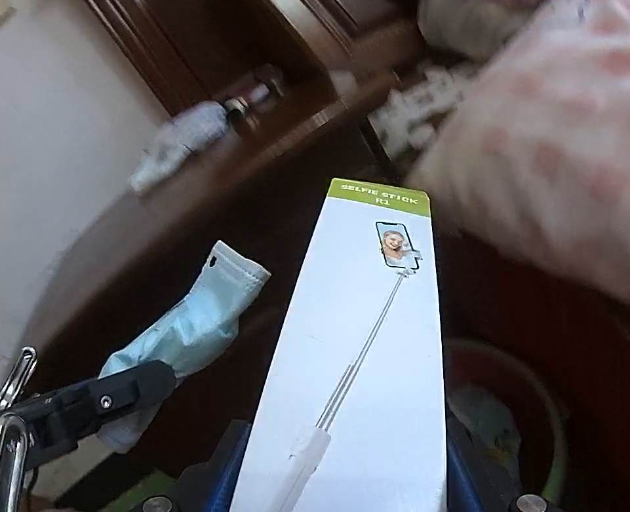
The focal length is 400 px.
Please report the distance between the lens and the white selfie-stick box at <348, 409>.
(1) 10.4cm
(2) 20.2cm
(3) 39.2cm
1
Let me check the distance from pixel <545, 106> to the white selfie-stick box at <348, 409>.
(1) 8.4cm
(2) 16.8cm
2
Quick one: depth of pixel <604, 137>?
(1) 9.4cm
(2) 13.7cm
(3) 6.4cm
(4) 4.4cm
2
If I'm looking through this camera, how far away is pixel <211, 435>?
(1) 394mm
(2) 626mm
1
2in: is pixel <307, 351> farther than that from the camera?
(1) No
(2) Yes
2
